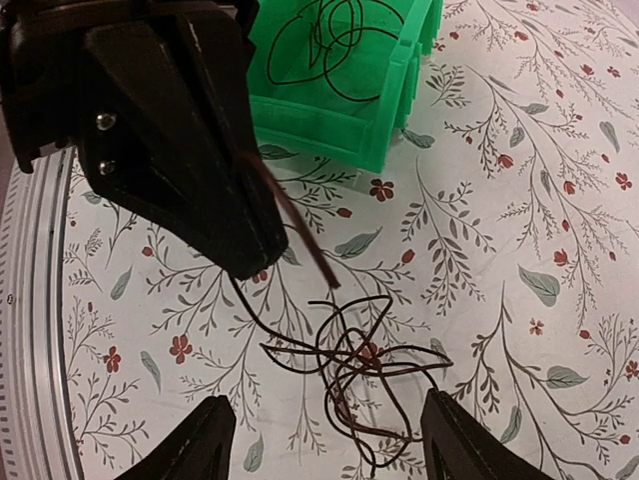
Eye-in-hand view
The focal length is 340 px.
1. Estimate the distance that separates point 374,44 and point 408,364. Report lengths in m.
0.259 meters.
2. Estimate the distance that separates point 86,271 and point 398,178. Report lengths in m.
0.256 meters.
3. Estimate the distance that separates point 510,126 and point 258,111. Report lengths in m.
0.185 meters.
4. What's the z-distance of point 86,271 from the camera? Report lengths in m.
0.236 meters.
